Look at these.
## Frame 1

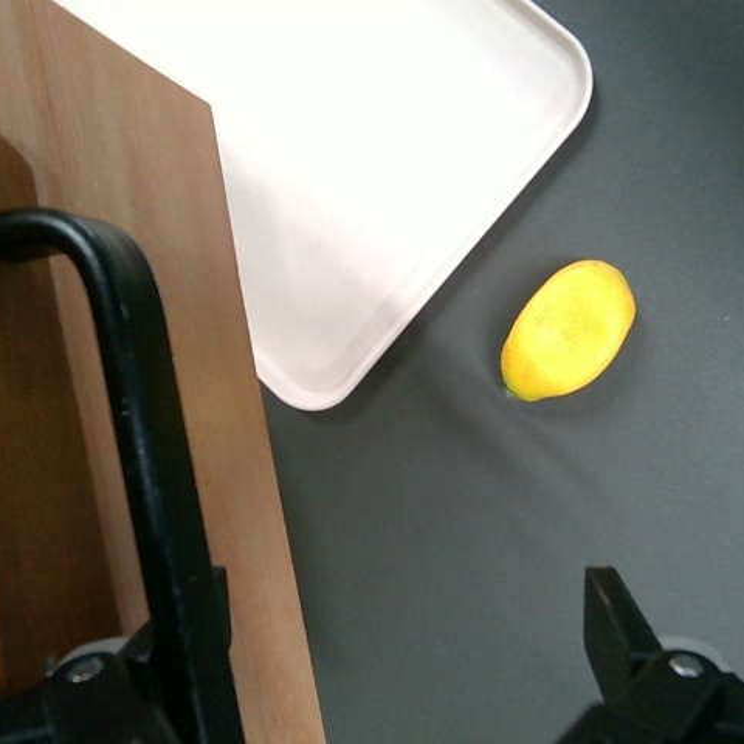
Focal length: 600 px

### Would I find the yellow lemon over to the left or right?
Right.

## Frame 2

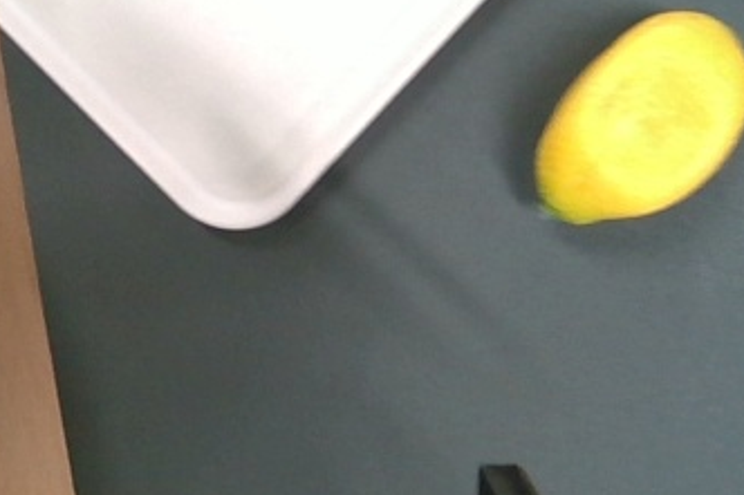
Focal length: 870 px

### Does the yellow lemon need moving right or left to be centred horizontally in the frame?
Left.

